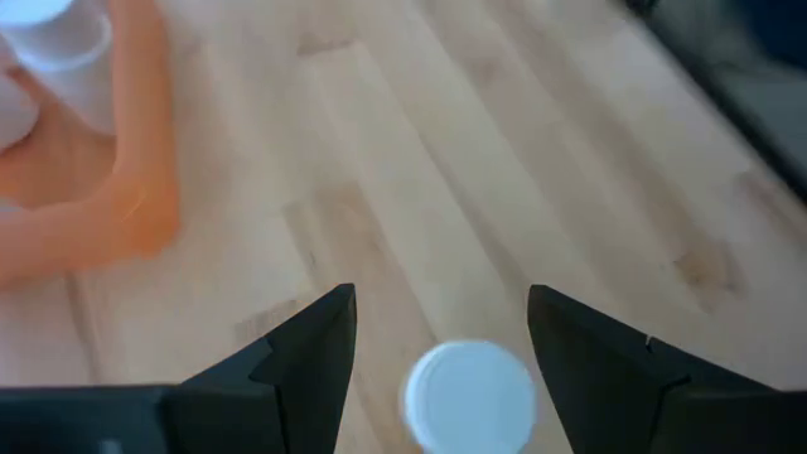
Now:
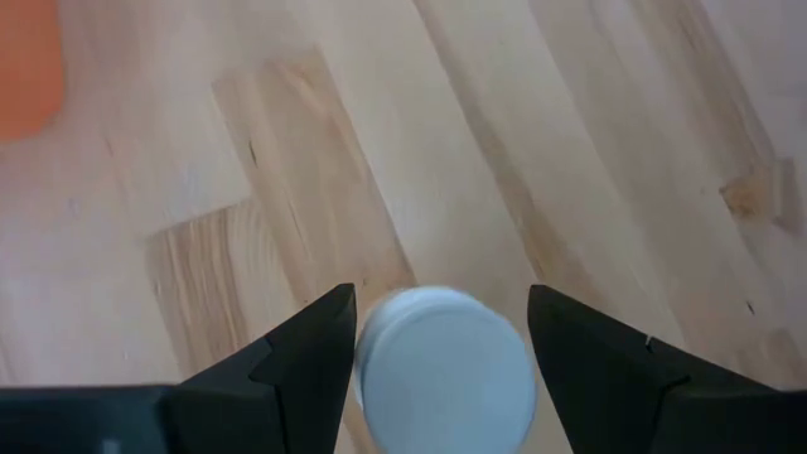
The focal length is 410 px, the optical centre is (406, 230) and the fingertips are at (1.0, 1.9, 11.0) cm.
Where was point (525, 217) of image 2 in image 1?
[520, 294]
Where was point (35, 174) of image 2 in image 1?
[154, 282]
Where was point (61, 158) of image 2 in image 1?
[173, 268]
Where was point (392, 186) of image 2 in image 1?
[418, 277]
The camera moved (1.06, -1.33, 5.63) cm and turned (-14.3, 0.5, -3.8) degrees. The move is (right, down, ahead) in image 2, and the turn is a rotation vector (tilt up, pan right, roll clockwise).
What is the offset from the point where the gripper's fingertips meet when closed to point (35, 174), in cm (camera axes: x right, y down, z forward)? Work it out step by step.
Same point in image 1: (154, 282)
Lens distortion: small
With the camera's turn undone = (154, 282) rotated by (14.3, -0.5, 3.8) degrees = (148, 162)
Shift in x = 148 - 35 = 113 px
Pixels from centre = 148 - 406 = -258 px
Depth = (focal length * move right - pixels from centre * move ahead) / shift = (410 * 1.06 - (-258) * 5.63) / 113 = (434.6 - (-1452.54)) / 113 = 1887.14 / 113 = 16.7 cm
Right of the camera ~ -15.4 cm
Down from the camera ~ -2.3 cm
Offset = (right, down, depth) - fingertips = (-15.4, -2.3, 16.7) - (1.0, 1.9, 11.0) = (-16.4, -4.2, 5.7) cm
Between the fingers? no
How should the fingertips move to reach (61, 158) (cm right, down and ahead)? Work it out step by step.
Same point in image 1: (173, 268)
Lens distortion: small
With the camera's turn undone = (173, 268) rotated by (14.3, -0.5, 3.8) degrees = (167, 149)
Shift in x = 167 - 61 = 106 px
Pixels from centre = 167 - 406 = -239 px
Depth = (focal length * move right - pixels from centre * move ahead) / shift = (410 * 1.06 - (-239) * 5.63) / 106 = (434.6 - (-1345.57)) / 106 = 1780.17 / 106 = 16.8 cm
Right of the camera ~ -14.4 cm
Down from the camera ~ -3.0 cm
Offset = (right, down, depth) - fingertips = (-14.4, -3.0, 16.8) - (1.0, 1.9, 11.0) = (-15.4, -4.9, 5.8) cm
Between the fingers? no
